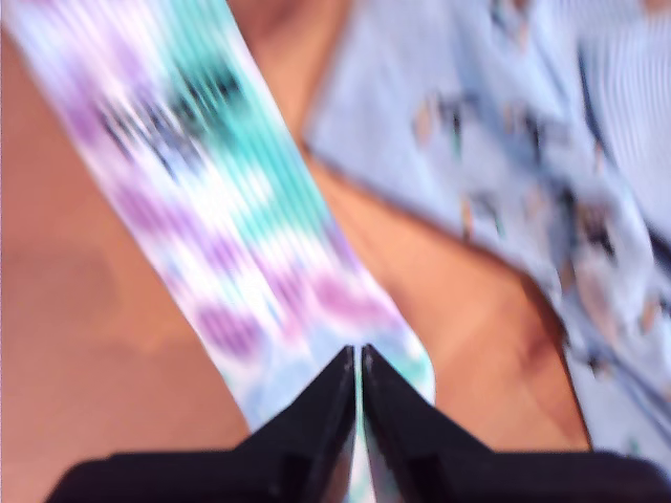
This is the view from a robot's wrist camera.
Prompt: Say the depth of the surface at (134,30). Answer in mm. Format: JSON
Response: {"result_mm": 173}

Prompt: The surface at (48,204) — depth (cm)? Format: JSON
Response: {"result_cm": 18.0}

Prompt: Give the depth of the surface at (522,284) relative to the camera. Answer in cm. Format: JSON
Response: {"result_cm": 23.2}

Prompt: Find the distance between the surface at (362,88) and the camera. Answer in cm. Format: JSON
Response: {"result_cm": 19.4}

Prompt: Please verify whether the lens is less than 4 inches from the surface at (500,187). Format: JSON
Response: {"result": false}

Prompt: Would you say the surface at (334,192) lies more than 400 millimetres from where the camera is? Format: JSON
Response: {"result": false}

